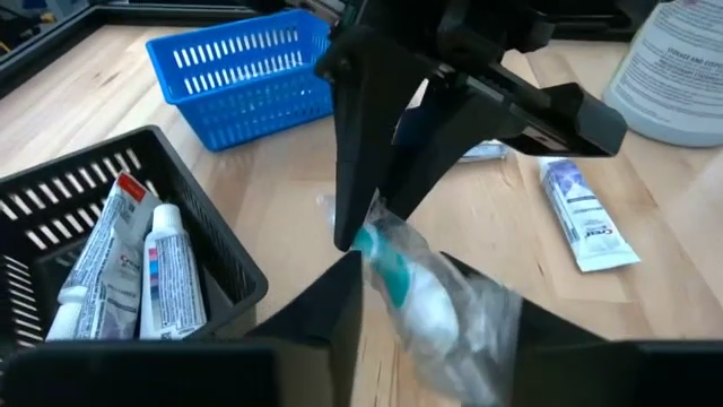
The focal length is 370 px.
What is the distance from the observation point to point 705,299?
210 millimetres

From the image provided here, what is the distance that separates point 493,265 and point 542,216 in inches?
2.32

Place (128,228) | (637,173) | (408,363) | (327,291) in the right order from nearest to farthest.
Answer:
(327,291) < (408,363) < (128,228) < (637,173)

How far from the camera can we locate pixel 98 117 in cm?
33.1

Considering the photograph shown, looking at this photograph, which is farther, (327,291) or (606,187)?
(606,187)

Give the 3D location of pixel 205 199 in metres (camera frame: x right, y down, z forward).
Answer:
(-0.083, -0.004, 0.189)

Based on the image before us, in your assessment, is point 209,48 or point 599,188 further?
point 209,48

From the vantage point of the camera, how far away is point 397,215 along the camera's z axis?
14.8 centimetres

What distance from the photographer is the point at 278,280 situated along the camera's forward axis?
0.22m

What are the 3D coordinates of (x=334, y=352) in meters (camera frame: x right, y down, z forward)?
(-0.005, 0.025, 0.063)

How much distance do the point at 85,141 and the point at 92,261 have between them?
16.7 cm

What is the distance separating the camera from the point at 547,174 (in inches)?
10.25

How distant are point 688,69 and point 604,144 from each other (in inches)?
7.38

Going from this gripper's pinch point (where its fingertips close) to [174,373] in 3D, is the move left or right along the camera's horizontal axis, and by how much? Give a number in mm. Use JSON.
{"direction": "left", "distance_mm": 29}

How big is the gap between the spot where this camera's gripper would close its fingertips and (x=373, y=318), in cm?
10.2

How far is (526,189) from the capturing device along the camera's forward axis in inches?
10.60

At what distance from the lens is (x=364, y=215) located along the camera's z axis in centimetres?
14.3

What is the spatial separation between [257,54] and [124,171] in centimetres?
18.5

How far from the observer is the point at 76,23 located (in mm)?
435

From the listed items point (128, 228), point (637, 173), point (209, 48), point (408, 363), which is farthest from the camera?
point (209, 48)

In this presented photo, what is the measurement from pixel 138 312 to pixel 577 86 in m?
0.25

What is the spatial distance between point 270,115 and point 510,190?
195 mm

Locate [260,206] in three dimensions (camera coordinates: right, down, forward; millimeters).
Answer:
(-73, -1, 257)

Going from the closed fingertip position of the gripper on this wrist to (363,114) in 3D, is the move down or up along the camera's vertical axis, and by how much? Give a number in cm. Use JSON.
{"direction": "up", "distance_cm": 5.2}

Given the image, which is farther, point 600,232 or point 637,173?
point 637,173

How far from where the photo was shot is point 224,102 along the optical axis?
0.26 metres

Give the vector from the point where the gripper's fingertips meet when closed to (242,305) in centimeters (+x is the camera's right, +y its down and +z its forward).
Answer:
(-6.0, 2.1, 4.0)
